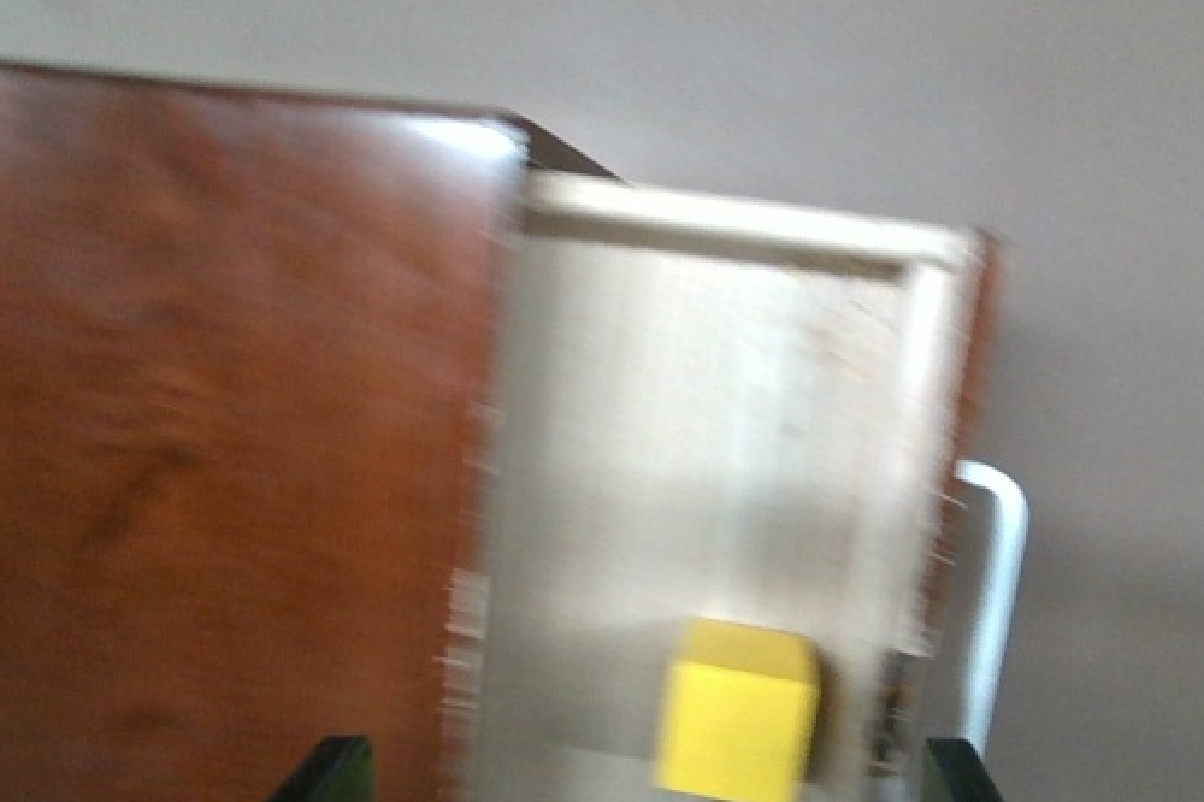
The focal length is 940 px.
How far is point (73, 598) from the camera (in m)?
0.30
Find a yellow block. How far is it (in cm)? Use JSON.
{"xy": [740, 704], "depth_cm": 33.6}
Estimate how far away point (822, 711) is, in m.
0.38
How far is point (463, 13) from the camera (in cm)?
47.8
